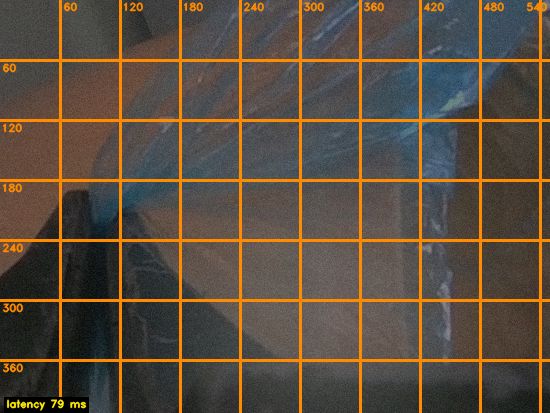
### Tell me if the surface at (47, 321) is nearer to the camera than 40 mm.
no

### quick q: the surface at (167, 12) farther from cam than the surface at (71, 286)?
yes

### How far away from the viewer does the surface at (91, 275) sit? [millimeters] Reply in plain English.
The scene depth at the surface at (91, 275) is 102 mm.

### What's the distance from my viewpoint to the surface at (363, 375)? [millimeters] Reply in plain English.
The camera's distance to the surface at (363, 375) comes out to 37 mm.

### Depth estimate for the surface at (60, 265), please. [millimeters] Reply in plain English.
In camera coordinates, the surface at (60, 265) has a depth of 104 mm.

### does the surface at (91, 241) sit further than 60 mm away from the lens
yes

